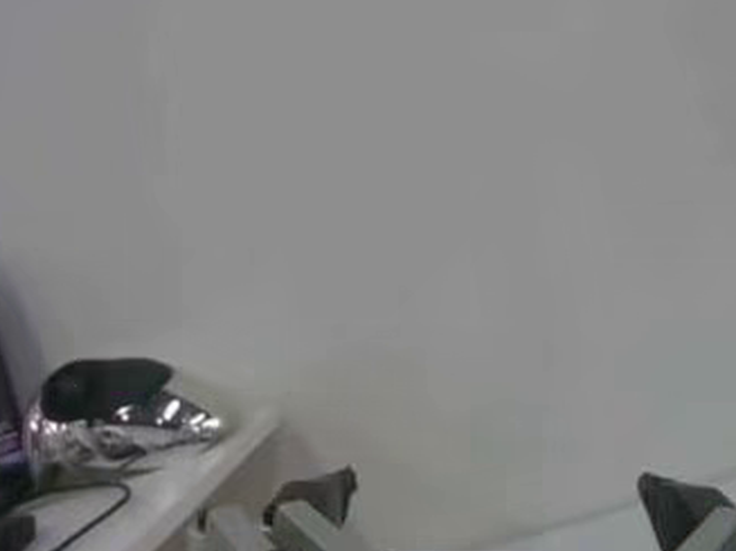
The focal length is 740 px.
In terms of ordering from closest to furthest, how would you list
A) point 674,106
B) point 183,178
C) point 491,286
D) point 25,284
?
point 674,106 < point 491,286 < point 183,178 < point 25,284

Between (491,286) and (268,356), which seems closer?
(491,286)

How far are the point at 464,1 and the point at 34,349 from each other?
22.36 inches

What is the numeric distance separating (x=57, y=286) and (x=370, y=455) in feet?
1.206

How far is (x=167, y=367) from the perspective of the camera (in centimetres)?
76.6

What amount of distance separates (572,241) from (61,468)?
1.752ft

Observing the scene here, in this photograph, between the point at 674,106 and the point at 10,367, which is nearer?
the point at 674,106

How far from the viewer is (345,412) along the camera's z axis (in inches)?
29.91

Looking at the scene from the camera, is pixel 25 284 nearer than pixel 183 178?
No

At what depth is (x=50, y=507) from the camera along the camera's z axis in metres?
0.680

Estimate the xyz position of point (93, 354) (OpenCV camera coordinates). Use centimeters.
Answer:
(-28.2, 8.3, 81.7)

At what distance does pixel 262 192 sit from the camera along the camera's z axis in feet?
2.447

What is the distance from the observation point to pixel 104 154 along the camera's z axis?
0.780 meters

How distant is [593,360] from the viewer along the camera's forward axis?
2.262 ft

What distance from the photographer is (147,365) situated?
761mm

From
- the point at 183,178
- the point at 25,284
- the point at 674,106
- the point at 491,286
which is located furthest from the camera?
the point at 25,284

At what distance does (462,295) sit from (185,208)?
0.945 ft

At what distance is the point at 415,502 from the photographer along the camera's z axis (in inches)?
29.76

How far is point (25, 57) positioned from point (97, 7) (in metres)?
0.092

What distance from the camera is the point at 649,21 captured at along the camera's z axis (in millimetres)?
633

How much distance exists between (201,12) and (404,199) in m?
0.259

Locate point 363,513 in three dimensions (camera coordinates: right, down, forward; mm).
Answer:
(-3, 249, 772)

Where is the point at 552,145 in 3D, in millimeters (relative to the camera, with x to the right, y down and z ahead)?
(171, -120, 670)
